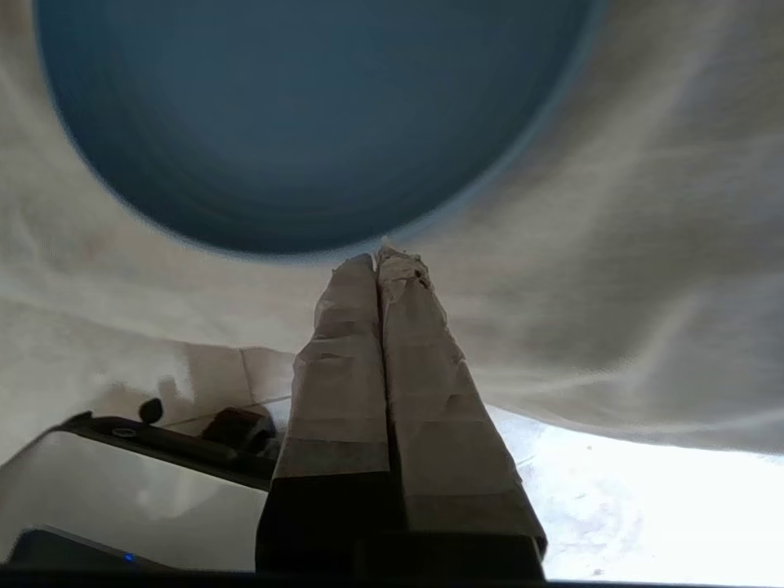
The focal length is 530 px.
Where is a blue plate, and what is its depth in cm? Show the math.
Location: (288, 123)
Edge pixels: (65, 128), (533, 128)
Size in pixels = 533 - 65 = 468 px
Real size ≈ 16.7 cm
Depth = focal length × real size / size in pixels = 530 × 16.7 / 468 = 18.9 cm
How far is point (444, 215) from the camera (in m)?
0.175
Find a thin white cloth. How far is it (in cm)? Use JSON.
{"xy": [641, 270], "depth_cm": 17.3}
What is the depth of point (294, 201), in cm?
19.8
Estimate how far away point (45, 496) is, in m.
0.488
